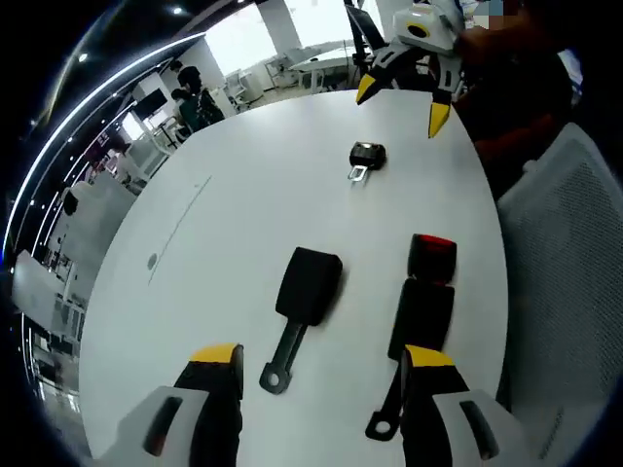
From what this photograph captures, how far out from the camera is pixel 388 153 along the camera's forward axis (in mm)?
313

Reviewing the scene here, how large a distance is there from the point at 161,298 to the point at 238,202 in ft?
0.738

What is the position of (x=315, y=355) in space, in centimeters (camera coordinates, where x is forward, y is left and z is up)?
(18.7, 0.5, -10.8)

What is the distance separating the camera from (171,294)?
274 millimetres

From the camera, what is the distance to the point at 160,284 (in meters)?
0.293

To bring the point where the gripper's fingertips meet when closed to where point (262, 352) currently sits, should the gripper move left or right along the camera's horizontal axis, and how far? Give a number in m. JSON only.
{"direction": "left", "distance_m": 0.068}

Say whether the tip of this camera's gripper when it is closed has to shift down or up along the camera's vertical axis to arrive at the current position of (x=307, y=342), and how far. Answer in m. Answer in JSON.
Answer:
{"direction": "down", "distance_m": 0.039}

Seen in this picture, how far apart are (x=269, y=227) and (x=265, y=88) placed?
14.886ft

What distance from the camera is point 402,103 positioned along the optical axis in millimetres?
418

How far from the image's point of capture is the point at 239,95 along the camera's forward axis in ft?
9.527

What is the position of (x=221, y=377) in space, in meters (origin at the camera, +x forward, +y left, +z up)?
(0.065, 0.040, -0.053)

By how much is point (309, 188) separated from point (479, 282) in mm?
268

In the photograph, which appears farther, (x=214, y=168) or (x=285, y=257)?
(x=214, y=168)

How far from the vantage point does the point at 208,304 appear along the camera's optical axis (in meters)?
0.247

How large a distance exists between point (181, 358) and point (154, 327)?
9.8 cm

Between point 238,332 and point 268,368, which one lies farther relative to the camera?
point 238,332

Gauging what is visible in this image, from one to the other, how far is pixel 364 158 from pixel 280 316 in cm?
25.2

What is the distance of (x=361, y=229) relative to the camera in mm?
249

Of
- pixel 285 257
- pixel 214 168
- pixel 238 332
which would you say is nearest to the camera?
pixel 238 332

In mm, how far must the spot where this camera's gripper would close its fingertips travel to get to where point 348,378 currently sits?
88

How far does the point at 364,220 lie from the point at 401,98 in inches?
18.07

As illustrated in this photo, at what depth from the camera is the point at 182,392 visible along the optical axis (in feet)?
0.158

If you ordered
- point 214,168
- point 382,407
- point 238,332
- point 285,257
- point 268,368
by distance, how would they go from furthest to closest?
1. point 214,168
2. point 285,257
3. point 238,332
4. point 268,368
5. point 382,407

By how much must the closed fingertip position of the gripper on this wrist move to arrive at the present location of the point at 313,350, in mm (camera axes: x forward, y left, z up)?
(75, 10, -45)

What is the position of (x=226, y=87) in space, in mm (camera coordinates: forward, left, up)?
(2579, 1702, 2898)

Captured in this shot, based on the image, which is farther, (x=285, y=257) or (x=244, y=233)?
(x=244, y=233)

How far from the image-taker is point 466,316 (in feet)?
0.543
